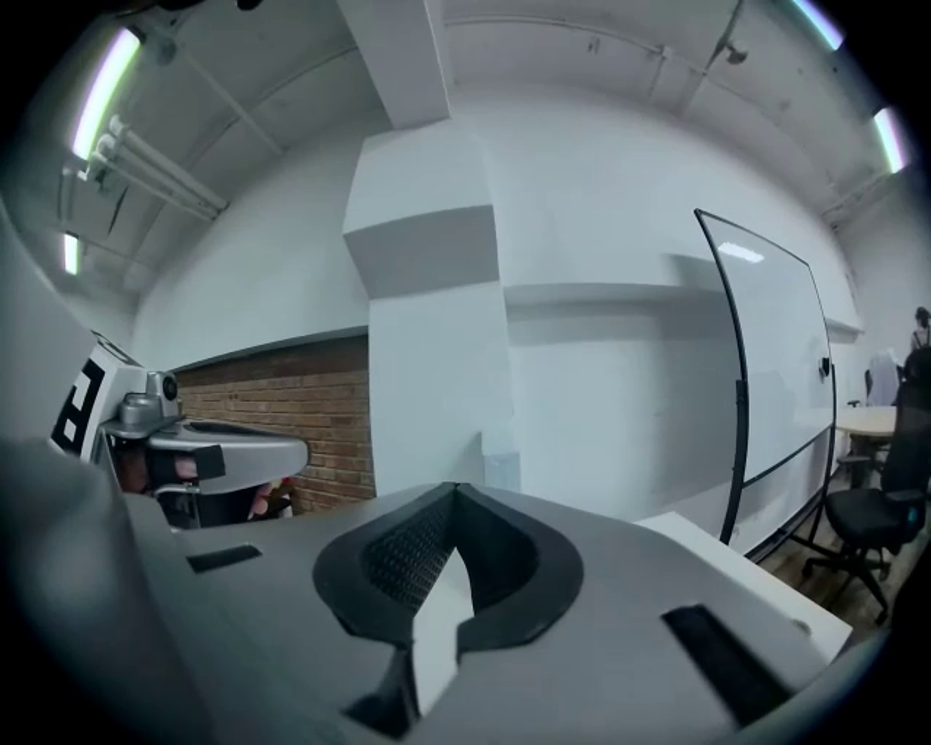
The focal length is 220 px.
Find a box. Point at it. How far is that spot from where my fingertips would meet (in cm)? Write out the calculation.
Where the fingertips would meet: pixel (450, 476), depth ≈ 10.7 cm
Box: pixel (498, 470), depth ≈ 31.1 cm
Ahead = object depth - fingertip depth = 31.1 - 10.7 = 20.4 cm
Right of the fingertips ≈ 5.8 cm
Down from the fingertips ≈ 9.2 cm
Straight-line distance = √(ahead² + right² + down²) = √(20.4² + 5.8² + 9.2²) = 23.1 cm
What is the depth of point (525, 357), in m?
0.755
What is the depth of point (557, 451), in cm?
71.6
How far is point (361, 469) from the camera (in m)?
0.811
